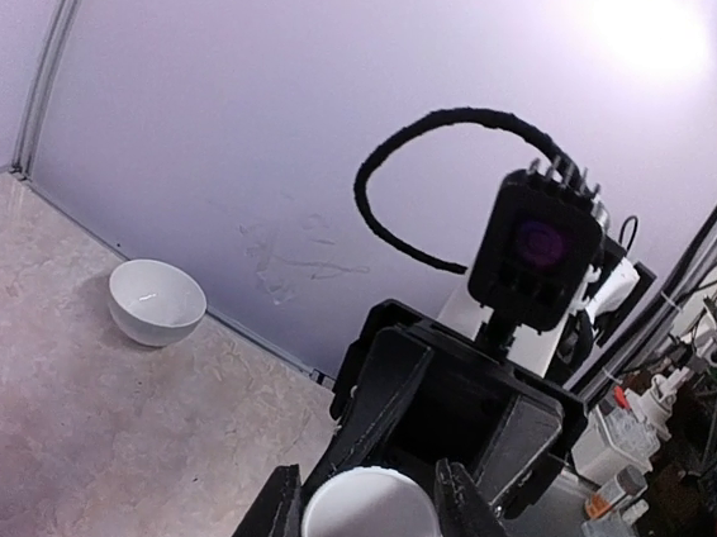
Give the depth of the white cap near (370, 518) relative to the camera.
8 cm or so.

